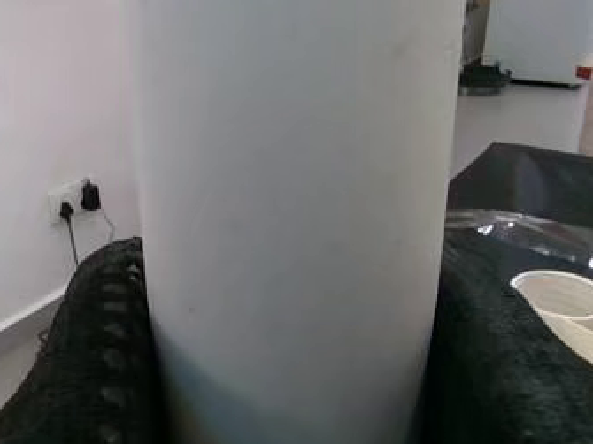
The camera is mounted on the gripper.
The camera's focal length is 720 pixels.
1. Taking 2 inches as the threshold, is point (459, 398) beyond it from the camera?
Yes.
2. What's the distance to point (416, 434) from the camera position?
3.2 inches.
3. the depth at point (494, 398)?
2.7 inches.
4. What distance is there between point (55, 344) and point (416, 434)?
1.6 inches.
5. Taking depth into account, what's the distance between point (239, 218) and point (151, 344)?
0.8 inches.
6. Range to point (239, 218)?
2.5 inches.
